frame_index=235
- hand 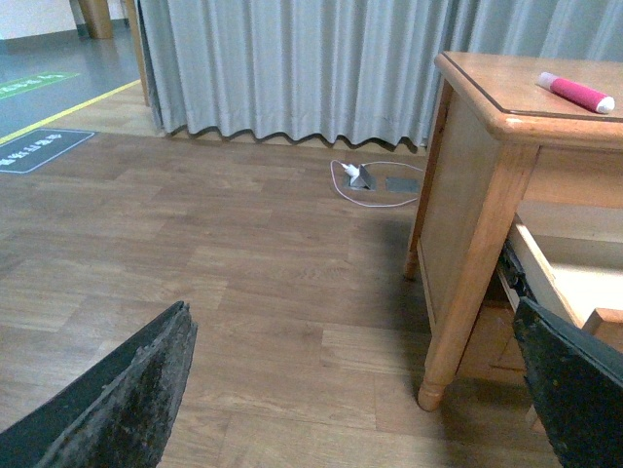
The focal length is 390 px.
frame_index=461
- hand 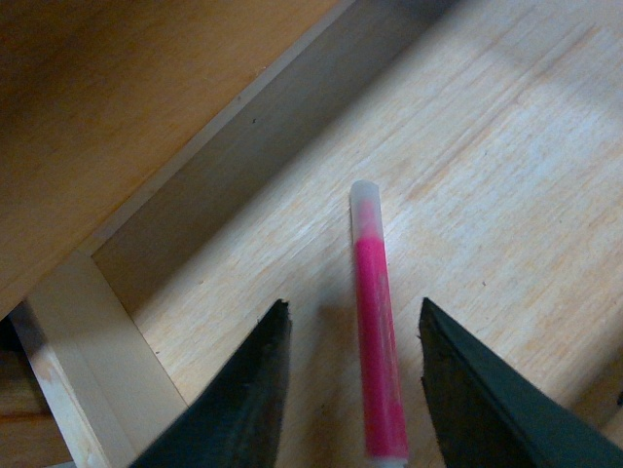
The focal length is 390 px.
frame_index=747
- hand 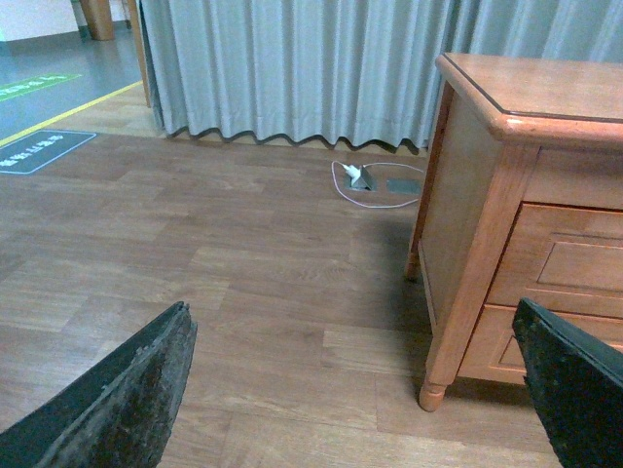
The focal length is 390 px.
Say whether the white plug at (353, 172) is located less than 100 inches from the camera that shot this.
Yes.

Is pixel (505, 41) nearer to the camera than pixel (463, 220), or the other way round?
Should be pixel (463, 220).

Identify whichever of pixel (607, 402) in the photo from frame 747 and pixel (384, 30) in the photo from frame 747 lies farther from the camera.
Pixel (384, 30) in the photo from frame 747 is more distant.

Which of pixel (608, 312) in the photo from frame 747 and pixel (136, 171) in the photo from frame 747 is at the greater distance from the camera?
The more distant is pixel (136, 171) in the photo from frame 747.

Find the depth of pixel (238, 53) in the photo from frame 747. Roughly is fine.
That's 61 inches.

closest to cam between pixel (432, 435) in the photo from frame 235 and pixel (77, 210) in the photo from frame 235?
Pixel (432, 435) in the photo from frame 235 is closer to the camera.

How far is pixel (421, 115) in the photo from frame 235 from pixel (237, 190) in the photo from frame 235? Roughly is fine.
Around 33 inches.

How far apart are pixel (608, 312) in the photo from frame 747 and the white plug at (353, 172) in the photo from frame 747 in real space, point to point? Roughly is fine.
About 41 inches, straight-line.

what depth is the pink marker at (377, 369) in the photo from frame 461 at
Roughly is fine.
Approximately 6 inches.

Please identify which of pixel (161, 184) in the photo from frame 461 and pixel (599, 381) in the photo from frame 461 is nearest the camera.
Pixel (599, 381) in the photo from frame 461, by the look of it.

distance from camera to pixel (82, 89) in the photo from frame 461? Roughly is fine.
Somewhere near 3 inches.

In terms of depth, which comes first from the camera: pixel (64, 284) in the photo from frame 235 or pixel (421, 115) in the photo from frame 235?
pixel (64, 284) in the photo from frame 235

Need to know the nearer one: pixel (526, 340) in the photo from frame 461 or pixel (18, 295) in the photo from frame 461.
Pixel (18, 295) in the photo from frame 461 sits closer.

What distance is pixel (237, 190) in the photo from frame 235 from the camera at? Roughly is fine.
The depth is 53 inches.

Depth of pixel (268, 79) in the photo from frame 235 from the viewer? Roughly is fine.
Depth: 63 inches.

